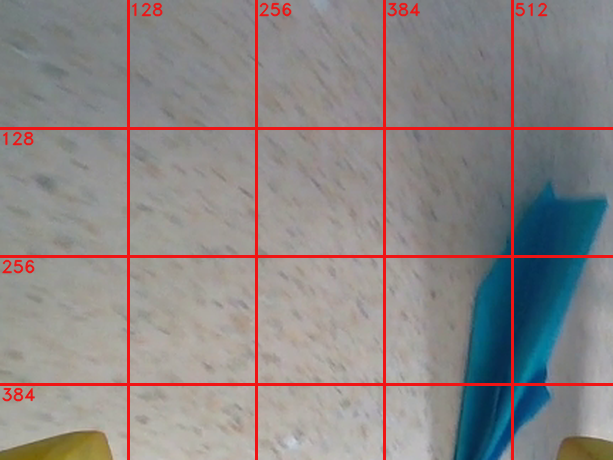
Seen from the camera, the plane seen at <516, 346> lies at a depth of 290 millimeters.
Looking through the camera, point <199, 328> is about 178 millimeters away.
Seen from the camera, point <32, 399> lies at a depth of 146 millimeters.
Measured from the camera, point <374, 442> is 239 millimeters away.
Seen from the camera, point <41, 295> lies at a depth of 147 millimeters.
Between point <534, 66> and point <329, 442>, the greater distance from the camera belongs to point <534, 66>.
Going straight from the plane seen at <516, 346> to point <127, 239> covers 218 millimeters.
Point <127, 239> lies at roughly 161 millimeters from the camera.
